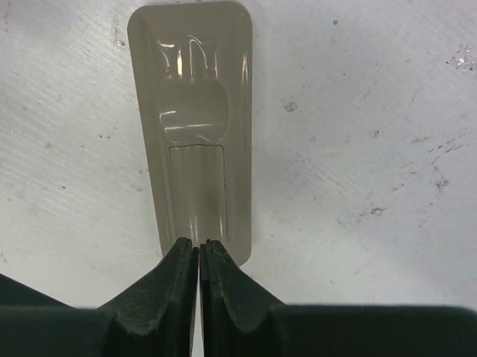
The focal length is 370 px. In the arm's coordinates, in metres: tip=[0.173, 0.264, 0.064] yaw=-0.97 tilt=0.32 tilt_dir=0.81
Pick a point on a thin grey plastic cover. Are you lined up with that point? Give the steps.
Thin grey plastic cover: at (190, 38)
Spot straight below the gripper: (201, 206)
Offset right in the picture ≈ -0.005 m
Offset up in the picture ≈ 0.071 m
Picture right, in the arm's axes = (cos(yaw), sin(yaw)) = (cos(-0.97), sin(-0.97)) = (0.565, -0.825)
Picture up, in the arm's axes = (-sin(yaw), cos(yaw)) = (0.825, 0.565)
Move = offset right * picture right + offset up * picture up = -0.005 * (0.565, -0.825) + 0.071 * (0.825, 0.565) = (0.056, 0.044) m
Target = tip + move = (0.173, 0.264) + (0.056, 0.044) = (0.229, 0.308) m
Distance to move = sqrt(0.056^2 + 0.044^2) = 0.071 m
Lined up (within 0.02 m)? 0.071 >= 0.02, so no
